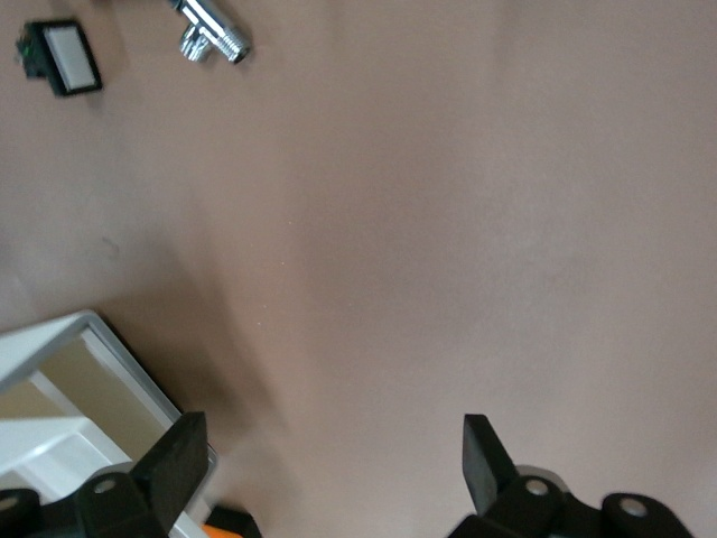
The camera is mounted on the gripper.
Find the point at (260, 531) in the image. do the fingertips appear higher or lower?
higher
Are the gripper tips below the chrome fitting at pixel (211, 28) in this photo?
yes
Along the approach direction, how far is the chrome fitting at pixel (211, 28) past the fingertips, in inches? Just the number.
5.0
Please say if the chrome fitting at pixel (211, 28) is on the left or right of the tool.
left
